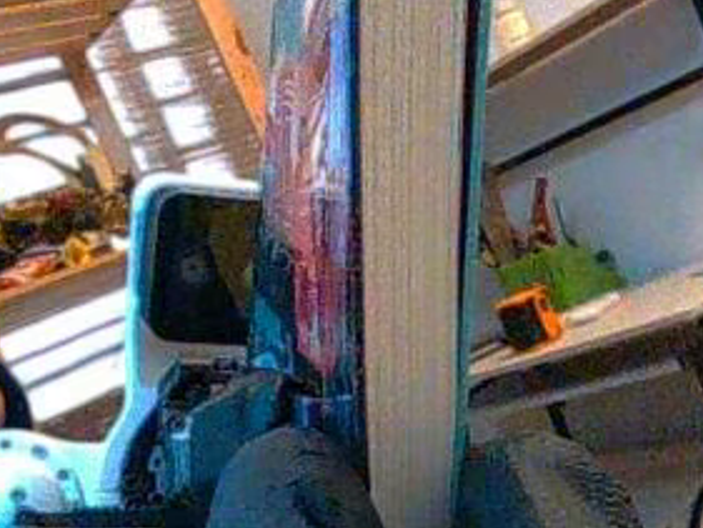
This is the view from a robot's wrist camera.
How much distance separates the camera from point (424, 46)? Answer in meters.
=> I'd estimate 0.070 meters.
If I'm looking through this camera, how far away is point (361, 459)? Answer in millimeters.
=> The camera is 76 millimeters from point (361, 459).
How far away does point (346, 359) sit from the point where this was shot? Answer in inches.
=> 3.3 inches, roughly.
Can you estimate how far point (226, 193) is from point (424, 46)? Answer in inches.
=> About 7.7 inches apart.
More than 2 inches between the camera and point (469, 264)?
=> Yes.
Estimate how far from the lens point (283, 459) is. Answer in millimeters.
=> That's 77 millimeters.
